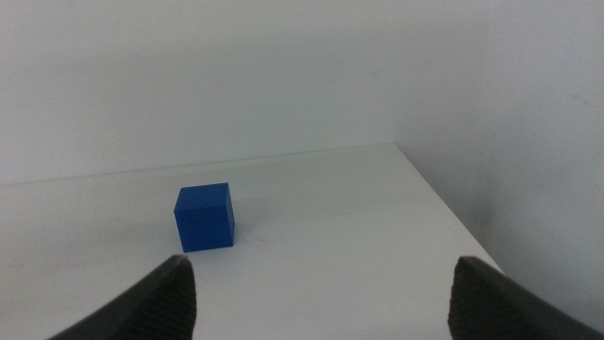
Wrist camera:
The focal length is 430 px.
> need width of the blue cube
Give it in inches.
approx. 2.2 in
